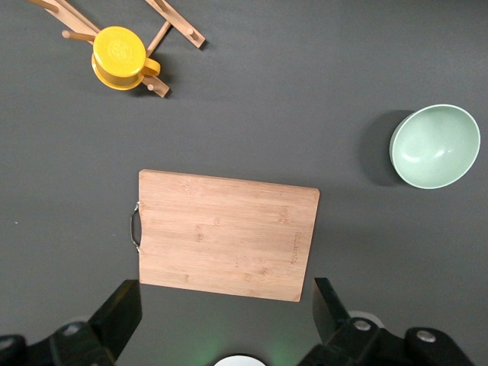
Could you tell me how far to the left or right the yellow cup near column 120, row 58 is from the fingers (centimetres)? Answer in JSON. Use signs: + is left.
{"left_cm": 15.9}
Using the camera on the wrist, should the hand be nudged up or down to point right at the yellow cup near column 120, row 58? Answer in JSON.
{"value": "up"}
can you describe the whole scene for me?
a wooden cutting board with a metal handle lies on a dark grey surface, with a pale green bowl off to the right. at the upper left, a yellow mug is on a wooden rack with pegs. black gripper parts poke in from the bottom corners, and there's a white rounded thing at the bottom edge between them.
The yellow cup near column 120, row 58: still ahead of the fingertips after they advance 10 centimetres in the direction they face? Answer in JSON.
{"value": true}
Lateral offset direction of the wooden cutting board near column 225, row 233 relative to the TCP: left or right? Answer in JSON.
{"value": "left"}
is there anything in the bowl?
no, the bowl looks empty.
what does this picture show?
it's a view down onto a grey surface with a cutting board, a light green bowl and a yellow mug on a wooden peg rack, with black gripper parts at the bottom.
